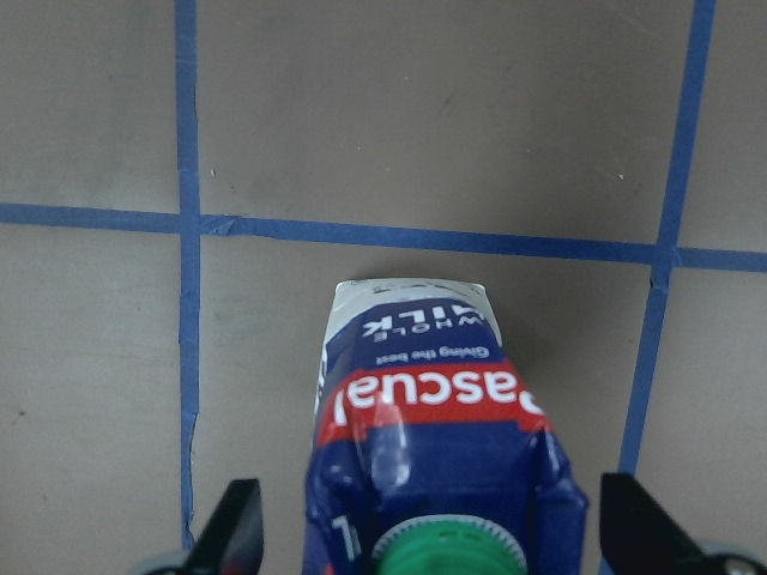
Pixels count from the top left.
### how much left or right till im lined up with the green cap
right 0.1in

